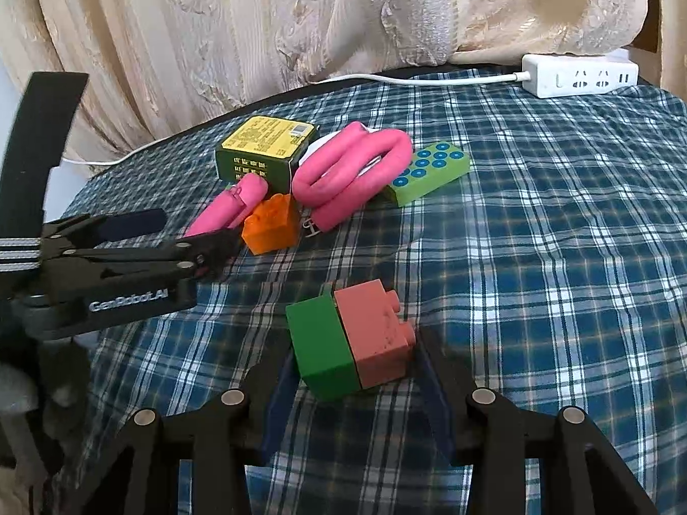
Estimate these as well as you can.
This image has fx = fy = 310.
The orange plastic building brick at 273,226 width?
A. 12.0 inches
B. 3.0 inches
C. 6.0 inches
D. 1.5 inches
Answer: D
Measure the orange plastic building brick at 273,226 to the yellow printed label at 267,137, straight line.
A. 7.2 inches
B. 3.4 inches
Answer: B
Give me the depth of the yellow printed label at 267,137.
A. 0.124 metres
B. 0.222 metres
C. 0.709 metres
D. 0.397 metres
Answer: B
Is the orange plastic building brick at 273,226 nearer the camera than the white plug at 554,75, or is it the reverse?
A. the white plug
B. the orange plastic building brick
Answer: B
